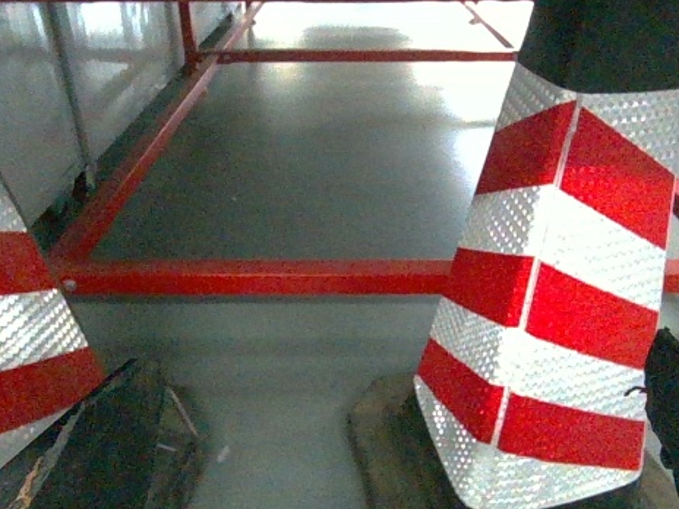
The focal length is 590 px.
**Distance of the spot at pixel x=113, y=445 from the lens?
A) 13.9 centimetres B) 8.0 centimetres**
B)

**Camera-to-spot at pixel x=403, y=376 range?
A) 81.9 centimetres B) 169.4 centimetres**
A)

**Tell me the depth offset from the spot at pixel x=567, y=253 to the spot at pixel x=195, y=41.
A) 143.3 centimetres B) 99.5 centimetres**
A)

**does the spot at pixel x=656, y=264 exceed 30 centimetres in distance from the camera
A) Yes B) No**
A)

